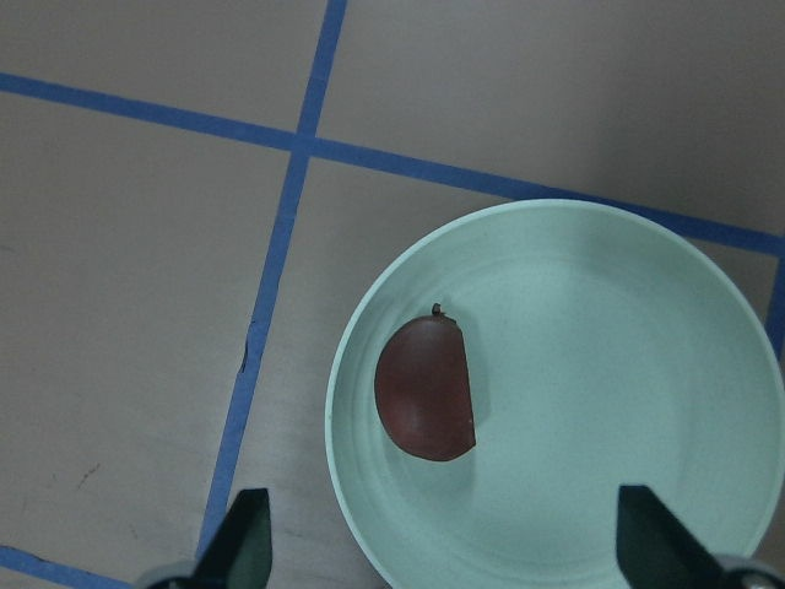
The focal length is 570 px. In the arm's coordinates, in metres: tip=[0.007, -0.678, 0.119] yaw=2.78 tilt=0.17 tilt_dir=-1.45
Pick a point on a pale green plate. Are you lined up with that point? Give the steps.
Pale green plate: pixel (622, 365)
Spot straight below the gripper: (440, 443)
Gap right in the picture ≈ 0.086 m
Gap up in the picture ≈ 0.029 m
Picture right, in the arm's axes = (cos(yaw), sin(yaw)) = (cos(2.78), sin(2.78)) = (-0.935, 0.354)
Picture up, in the arm's axes = (-sin(yaw), cos(yaw)) = (-0.354, -0.935)
Move = gap right * picture right + gap up * picture up = 0.086 * (-0.935, 0.354) + 0.029 * (-0.354, -0.935) = (-0.091, 0.003) m
Goal = tip + move = (0.007, -0.678) + (-0.091, 0.003) = (-0.084, -0.675) m
Length of the move = sqrt((-0.091)^2 + 0.003^2) = 0.091 m
Lined up (within 0.02 m)? 0.091 >= 0.02, so no
